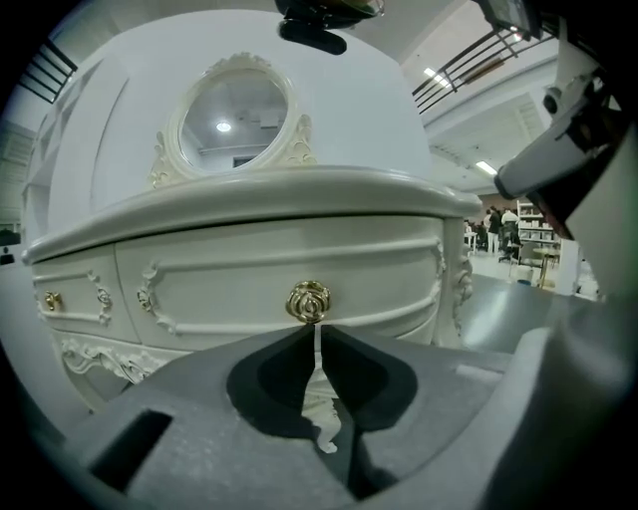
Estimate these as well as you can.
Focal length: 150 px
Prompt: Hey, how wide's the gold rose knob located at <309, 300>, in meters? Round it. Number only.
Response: 0.03

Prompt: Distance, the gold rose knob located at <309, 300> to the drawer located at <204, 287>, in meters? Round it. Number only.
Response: 0.09

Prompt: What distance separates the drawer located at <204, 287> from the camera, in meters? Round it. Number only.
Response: 0.11

